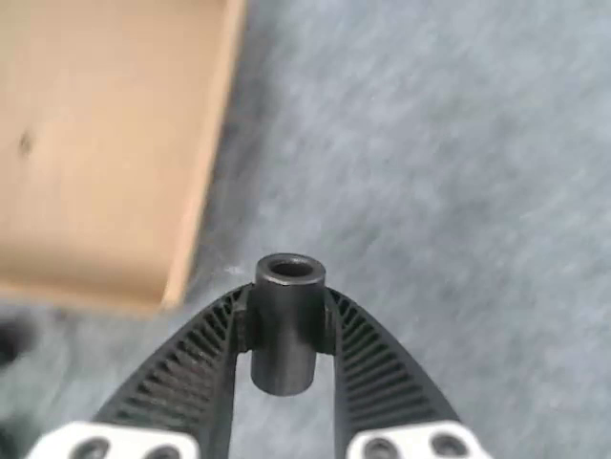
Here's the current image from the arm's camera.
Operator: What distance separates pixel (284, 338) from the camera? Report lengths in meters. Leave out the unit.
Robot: 0.111
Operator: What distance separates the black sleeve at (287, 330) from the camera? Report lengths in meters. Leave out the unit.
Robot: 0.110
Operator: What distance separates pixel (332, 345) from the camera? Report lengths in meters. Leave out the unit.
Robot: 0.111
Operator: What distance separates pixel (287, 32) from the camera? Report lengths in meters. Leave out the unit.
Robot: 0.225
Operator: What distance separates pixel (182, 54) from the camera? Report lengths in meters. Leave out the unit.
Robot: 0.212
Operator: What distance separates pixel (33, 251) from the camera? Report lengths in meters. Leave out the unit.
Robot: 0.183
